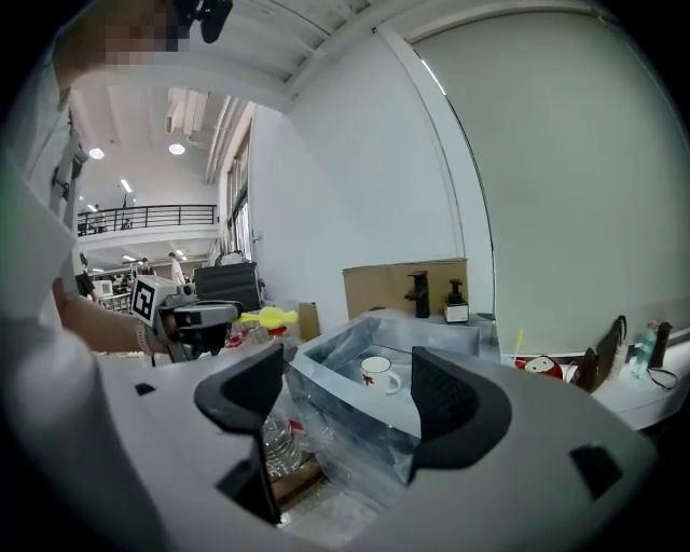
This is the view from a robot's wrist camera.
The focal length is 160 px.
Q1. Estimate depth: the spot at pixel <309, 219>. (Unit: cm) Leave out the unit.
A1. 111.9

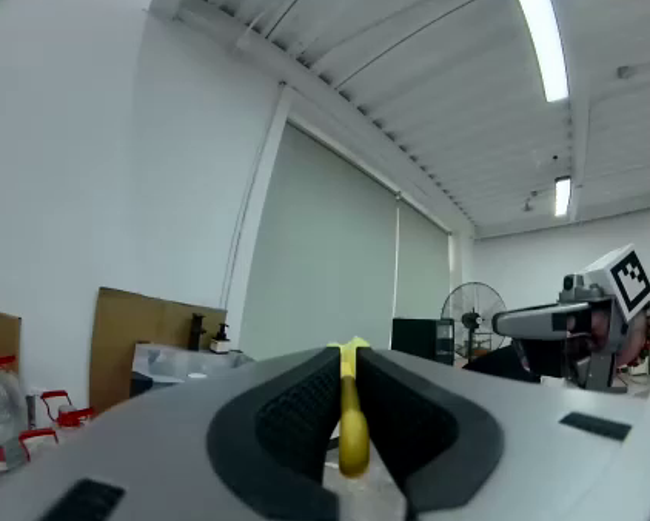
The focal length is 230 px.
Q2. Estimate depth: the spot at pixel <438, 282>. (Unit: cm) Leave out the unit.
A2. 361.3

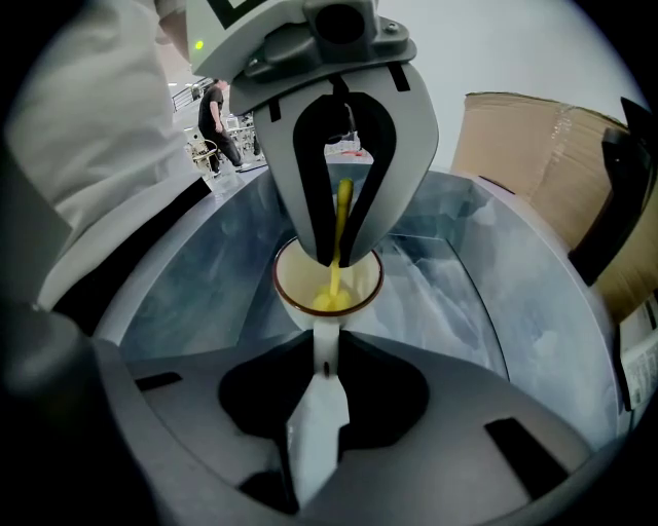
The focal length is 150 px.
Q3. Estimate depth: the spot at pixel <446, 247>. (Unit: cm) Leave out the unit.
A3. 26.7

